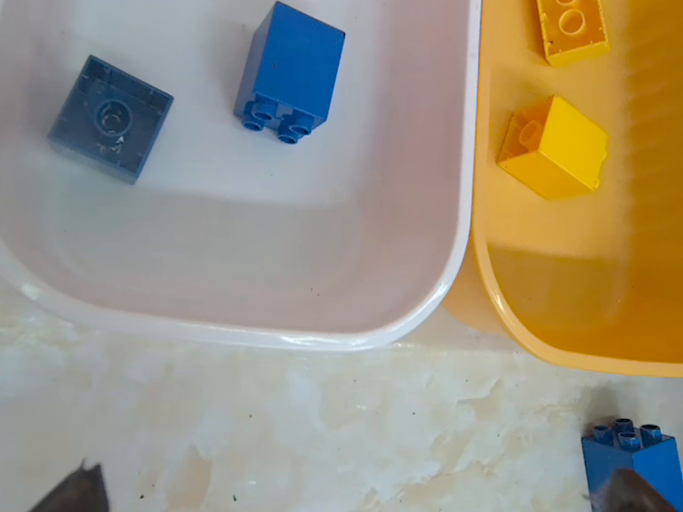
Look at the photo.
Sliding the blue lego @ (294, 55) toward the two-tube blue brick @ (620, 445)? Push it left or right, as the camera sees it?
Right
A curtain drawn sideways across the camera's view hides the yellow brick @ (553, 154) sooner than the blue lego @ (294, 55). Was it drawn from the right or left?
Right
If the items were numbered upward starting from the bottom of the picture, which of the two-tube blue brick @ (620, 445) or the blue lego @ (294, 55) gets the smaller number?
The two-tube blue brick
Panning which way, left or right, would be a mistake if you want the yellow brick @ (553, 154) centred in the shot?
Left
